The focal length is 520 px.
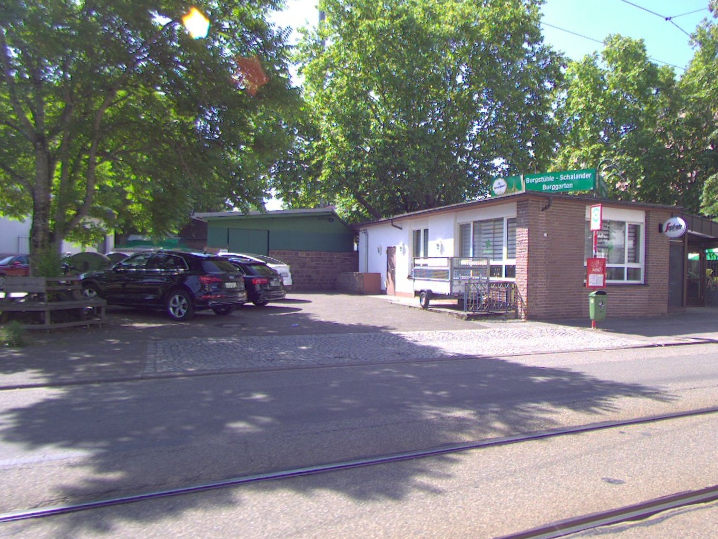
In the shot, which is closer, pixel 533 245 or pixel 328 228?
pixel 533 245

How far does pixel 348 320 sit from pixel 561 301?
6559 mm

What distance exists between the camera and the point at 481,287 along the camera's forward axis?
1491cm

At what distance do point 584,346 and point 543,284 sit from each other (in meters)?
4.58

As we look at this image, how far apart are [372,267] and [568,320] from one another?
11140mm

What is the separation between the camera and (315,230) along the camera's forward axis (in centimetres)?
2645

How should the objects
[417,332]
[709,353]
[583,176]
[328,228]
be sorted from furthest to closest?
1. [328,228]
2. [583,176]
3. [417,332]
4. [709,353]

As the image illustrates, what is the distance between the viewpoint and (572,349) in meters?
9.42

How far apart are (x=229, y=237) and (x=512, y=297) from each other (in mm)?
14961

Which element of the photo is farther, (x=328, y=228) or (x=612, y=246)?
(x=328, y=228)

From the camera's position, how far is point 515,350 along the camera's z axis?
30.9 ft

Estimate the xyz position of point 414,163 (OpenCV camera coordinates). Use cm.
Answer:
(244, -444, 2258)

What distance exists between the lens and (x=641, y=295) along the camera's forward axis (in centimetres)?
1593

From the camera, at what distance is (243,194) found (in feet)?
40.7

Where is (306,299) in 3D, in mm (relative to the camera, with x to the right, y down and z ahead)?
(-1733, 953, 17582)

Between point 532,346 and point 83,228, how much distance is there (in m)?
13.4

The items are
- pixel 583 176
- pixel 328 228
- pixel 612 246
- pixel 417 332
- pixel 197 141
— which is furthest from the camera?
pixel 328 228

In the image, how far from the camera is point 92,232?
53.1 feet

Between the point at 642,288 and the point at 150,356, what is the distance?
47.3ft

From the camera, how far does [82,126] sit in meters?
11.0

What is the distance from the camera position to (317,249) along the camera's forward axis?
2643 cm

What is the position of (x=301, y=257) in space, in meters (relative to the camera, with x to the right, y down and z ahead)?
(-2.88, -0.59, 26.13)

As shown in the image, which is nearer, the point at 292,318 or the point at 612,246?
the point at 292,318
